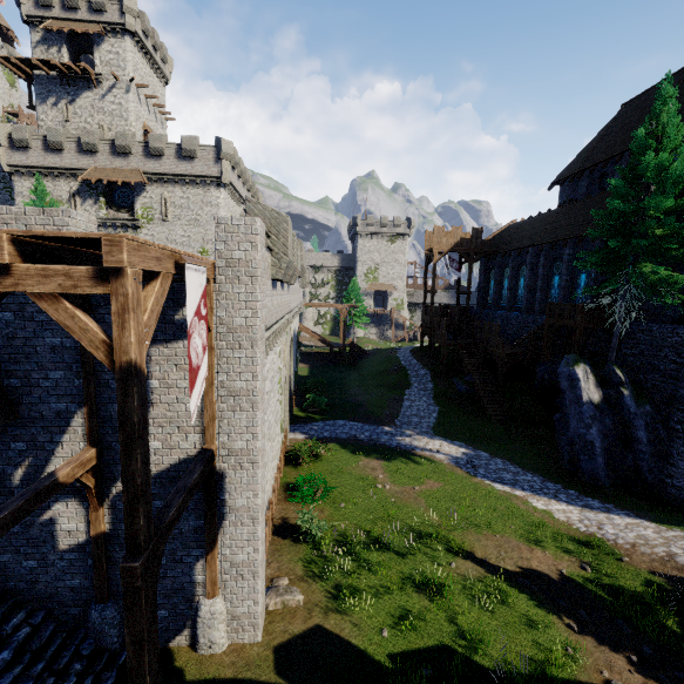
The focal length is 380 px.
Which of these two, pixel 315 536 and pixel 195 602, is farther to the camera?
pixel 315 536

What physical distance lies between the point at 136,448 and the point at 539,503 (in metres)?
18.0

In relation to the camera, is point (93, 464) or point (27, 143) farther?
point (27, 143)

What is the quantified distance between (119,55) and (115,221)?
18.9m

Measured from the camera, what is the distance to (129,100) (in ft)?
135

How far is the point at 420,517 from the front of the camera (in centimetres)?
1587

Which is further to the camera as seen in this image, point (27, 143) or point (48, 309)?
point (27, 143)

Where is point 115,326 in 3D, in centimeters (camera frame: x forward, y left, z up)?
(482, 288, 19)

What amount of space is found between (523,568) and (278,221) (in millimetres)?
14201

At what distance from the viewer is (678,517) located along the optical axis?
15.8 metres

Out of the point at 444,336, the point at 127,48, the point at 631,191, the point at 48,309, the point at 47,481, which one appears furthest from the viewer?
the point at 127,48

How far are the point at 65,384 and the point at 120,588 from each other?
530cm

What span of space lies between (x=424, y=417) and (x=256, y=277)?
73.2ft

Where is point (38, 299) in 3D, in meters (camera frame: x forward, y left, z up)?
(4.80, 3.84, 0.53)

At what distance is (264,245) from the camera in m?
9.40

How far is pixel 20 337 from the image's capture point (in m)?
8.45

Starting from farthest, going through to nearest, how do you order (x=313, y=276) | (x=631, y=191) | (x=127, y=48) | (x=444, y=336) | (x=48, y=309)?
1. (x=313, y=276)
2. (x=127, y=48)
3. (x=444, y=336)
4. (x=631, y=191)
5. (x=48, y=309)

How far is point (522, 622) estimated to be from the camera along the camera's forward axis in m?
10.6

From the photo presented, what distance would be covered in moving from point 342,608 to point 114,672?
19.0ft

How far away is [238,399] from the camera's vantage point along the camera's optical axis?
29.4 feet

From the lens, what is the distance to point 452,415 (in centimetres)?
2829

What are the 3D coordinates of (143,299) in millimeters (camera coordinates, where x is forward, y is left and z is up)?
(5471, 2860, 609)

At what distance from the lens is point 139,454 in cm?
507
